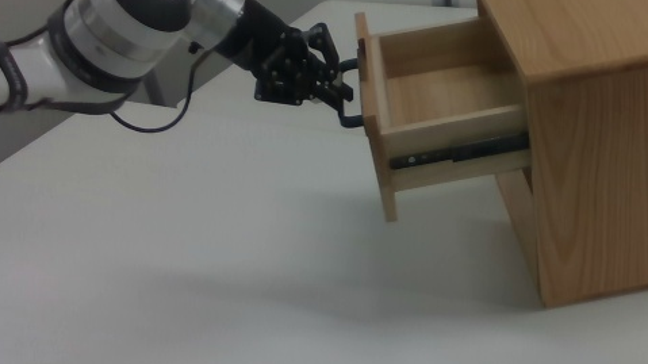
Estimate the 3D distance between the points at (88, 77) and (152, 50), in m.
0.070
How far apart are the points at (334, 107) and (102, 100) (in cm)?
28.9
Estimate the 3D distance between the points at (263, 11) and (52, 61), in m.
0.234
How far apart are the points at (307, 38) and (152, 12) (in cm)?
21.8
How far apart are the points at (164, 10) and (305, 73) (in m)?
0.225
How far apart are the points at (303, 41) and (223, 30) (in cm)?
9.8
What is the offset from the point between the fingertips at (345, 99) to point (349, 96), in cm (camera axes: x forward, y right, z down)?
-1.4, 0.6, -0.2
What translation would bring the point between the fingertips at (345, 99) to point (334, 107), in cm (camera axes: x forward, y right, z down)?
-0.6, -1.3, 1.1
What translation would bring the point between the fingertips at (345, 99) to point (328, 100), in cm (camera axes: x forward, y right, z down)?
-1.6, -2.0, 0.3
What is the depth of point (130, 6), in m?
0.763
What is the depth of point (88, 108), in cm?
83.8
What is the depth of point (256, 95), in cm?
100.3
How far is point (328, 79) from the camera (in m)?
0.991
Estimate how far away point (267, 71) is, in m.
0.977
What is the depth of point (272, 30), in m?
0.930
